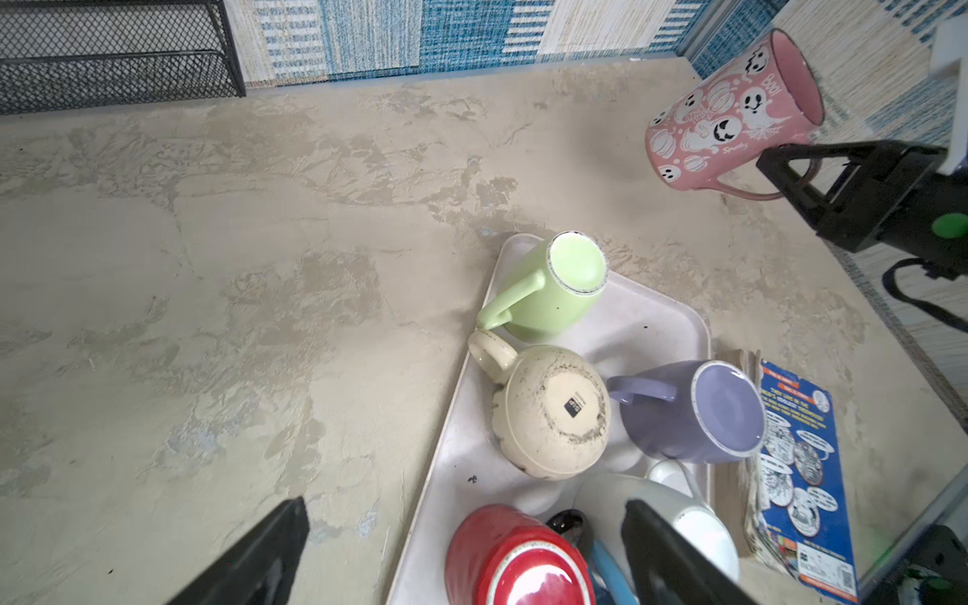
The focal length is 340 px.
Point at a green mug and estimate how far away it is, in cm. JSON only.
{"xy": [552, 286], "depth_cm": 28.0}
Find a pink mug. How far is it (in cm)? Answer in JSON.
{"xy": [754, 108], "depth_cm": 28.8}
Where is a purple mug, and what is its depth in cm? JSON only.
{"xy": [693, 414], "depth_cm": 27.9}
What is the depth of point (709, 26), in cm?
63.4
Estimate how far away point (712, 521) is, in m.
0.232
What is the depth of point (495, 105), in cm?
49.3
